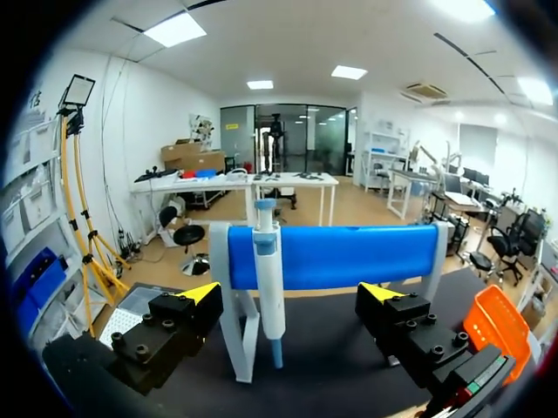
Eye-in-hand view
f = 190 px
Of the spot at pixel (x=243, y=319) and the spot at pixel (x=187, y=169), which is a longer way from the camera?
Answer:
The more distant is the spot at pixel (x=187, y=169).
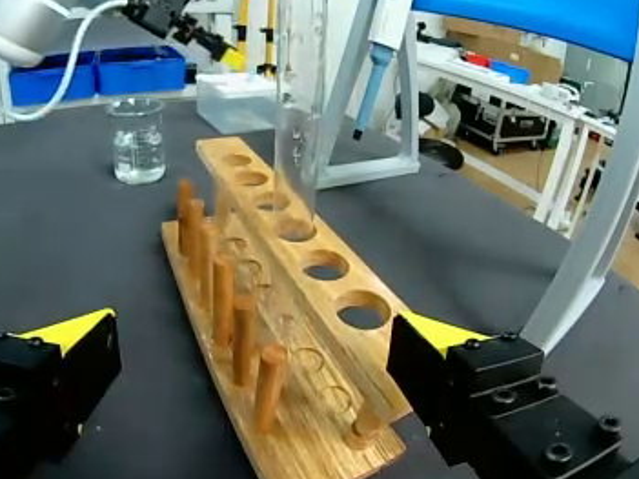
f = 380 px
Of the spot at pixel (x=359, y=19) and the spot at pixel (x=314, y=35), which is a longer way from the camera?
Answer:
The more distant is the spot at pixel (x=359, y=19).
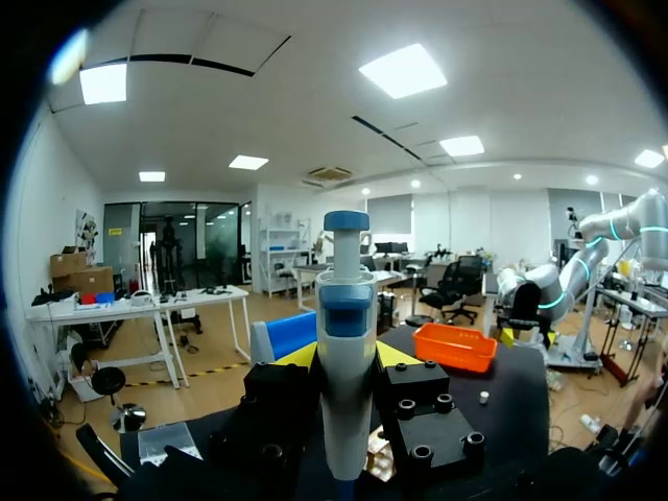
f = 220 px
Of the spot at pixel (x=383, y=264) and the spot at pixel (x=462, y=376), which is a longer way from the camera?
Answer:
The more distant is the spot at pixel (x=383, y=264).
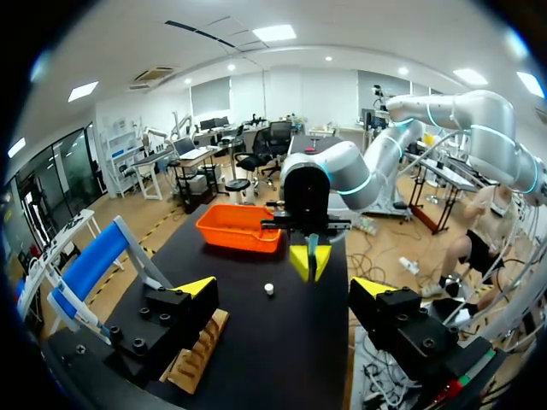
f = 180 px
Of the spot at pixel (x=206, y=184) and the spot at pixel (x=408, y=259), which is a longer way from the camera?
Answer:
The more distant is the spot at pixel (x=206, y=184).
